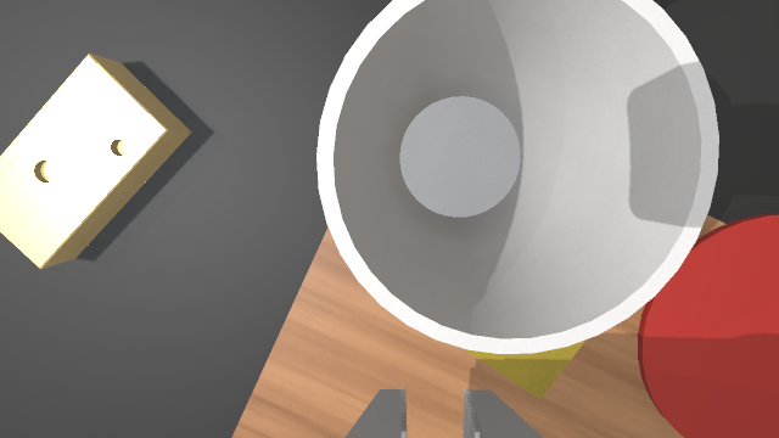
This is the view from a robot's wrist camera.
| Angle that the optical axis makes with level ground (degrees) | 82 |
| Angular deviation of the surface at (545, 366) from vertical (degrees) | 90 |
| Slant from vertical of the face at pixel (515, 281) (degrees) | 7 |
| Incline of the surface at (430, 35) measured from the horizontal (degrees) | 83 |
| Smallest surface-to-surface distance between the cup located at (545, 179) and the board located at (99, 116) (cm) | 7 |
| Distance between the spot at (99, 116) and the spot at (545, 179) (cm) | 15 |
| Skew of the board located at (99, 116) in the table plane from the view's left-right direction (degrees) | 45 |
